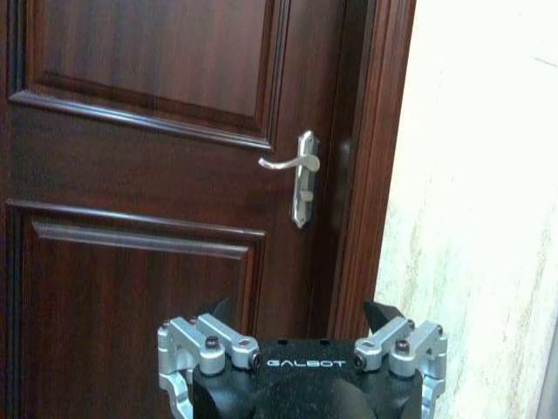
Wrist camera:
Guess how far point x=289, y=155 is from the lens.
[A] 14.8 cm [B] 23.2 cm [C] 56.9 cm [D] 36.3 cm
[C] 56.9 cm
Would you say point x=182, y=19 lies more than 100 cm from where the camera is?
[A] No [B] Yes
[A] No
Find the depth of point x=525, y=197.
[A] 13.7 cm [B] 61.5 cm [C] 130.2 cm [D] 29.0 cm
[B] 61.5 cm
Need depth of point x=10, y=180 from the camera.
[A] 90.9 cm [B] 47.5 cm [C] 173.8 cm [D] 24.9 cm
[B] 47.5 cm
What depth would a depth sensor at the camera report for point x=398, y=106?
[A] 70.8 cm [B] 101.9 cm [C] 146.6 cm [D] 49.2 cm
[D] 49.2 cm
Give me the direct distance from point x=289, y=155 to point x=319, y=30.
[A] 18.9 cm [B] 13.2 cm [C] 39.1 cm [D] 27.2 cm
[A] 18.9 cm
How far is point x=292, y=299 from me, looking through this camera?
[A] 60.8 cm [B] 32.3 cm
[A] 60.8 cm
